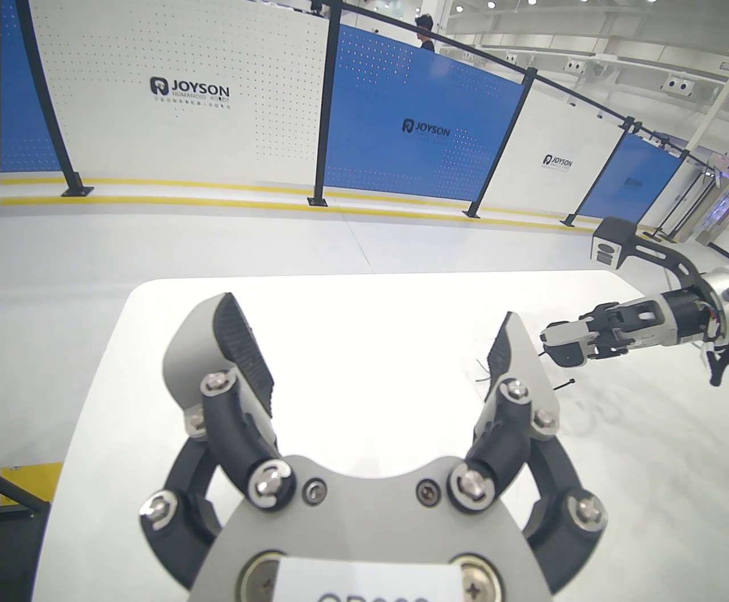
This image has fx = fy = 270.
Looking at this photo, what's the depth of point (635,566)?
The camera is 19.4 centimetres from point (635,566).
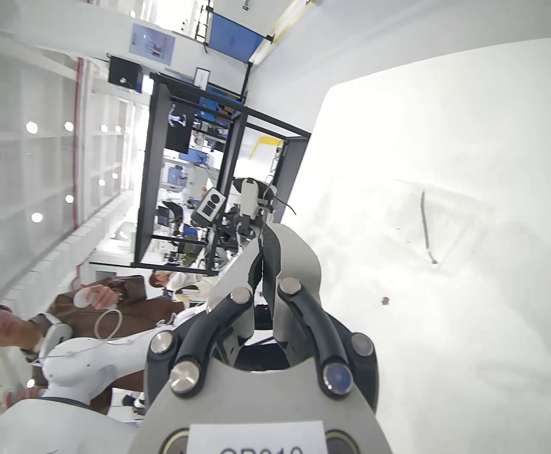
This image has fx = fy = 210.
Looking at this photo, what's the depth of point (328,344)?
The camera is 6.3 centimetres from point (328,344).
